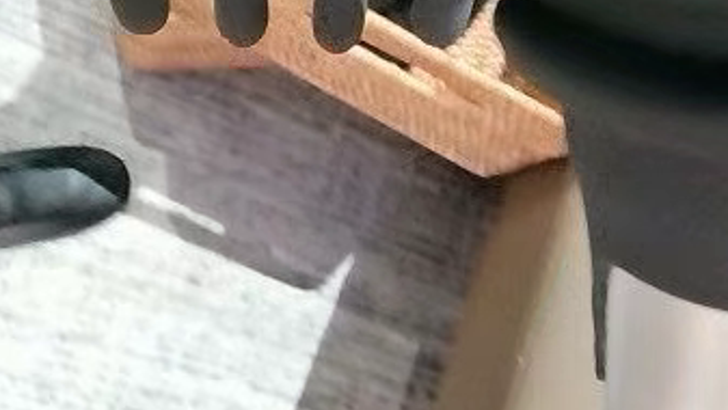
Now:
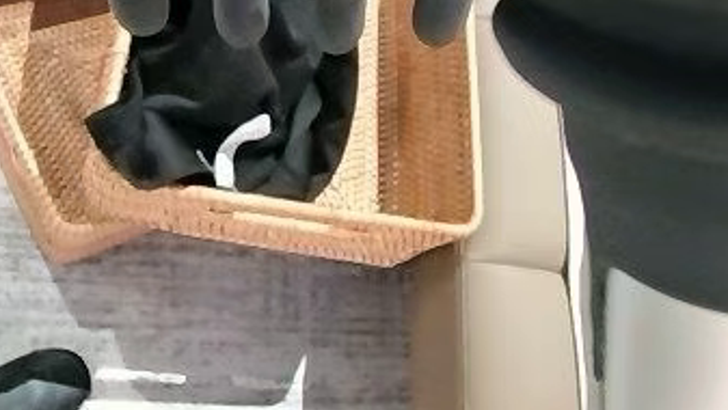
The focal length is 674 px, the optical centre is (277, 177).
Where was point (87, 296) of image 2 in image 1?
[149, 111]
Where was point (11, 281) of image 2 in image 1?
[79, 68]
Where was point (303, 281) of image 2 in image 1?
[374, 179]
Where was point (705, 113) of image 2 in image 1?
on the gripper
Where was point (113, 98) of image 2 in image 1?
out of view
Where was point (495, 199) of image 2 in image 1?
hidden
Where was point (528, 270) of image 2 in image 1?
hidden
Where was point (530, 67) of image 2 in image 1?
on the gripper
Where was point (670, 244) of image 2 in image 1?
on the gripper
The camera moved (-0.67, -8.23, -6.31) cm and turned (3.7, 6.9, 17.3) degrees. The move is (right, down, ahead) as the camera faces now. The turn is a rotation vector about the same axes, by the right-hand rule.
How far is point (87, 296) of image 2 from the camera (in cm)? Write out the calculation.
Same point in image 1: (149, 111)
Lens distortion: small
With the camera's turn undone = (149, 111) rotated by (-3.7, -6.9, -17.3) degrees = (56, 207)
Disparity in y = 207 − 296 = -89 px
Pixels from centre = 207 − 177 = 30 px
Depth = (focal length × move down − pixels from centre × move ahead) ÷ disparity = (674 × (-8.23) − 30 × (-6.31)) ÷ (-89) = (-5547.02 − (-189.3)) ÷ (-89) = -5357.72 ÷ (-89) = 60.2 cm
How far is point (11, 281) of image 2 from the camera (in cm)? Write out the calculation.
Same point in image 1: (79, 68)
Lens distortion: small
With the camera's turn undone = (79, 68) rotated by (-3.7, -6.9, -17.3) degrees = (-29, 186)
Disparity in y = 186 − 281 = -95 px
Pixels from centre = 186 − 177 = 9 px
Depth = (focal length × move down − pixels from centre × move ahead) ÷ disparity = (674 × (-8.23) − 9 × (-6.31)) ÷ (-95) = (-5547.02 − (-56.79)) ÷ (-95) = -5490.23 ÷ (-95) = 57.8 cm
